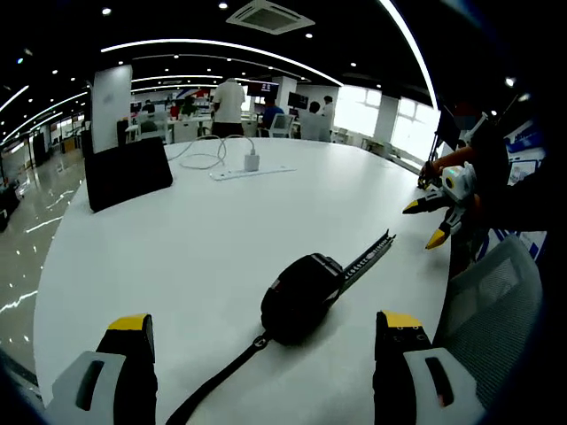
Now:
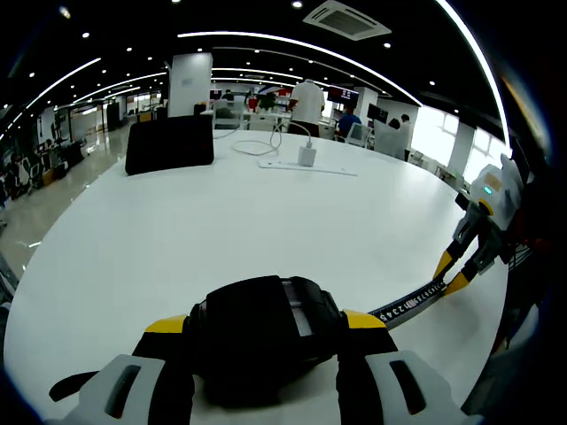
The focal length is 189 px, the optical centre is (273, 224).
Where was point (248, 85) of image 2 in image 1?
[166, 92]
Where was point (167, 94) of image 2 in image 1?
[90, 115]
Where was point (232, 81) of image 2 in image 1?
[150, 90]
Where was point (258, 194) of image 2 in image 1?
[227, 205]
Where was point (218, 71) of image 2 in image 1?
[137, 82]
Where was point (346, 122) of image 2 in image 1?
[269, 114]
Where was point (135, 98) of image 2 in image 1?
[58, 125]
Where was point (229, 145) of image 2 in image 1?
[177, 163]
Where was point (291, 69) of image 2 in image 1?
[209, 69]
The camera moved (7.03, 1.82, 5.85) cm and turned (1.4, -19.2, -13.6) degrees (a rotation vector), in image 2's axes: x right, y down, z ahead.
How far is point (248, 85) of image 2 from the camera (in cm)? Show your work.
Same point in image 1: (166, 92)
Lens distortion: too large to triangulate
Depth: about 507.7 cm
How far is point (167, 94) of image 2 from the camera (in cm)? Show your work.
Same point in image 1: (90, 115)
Lens distortion: too large to triangulate
Depth: about 385.6 cm
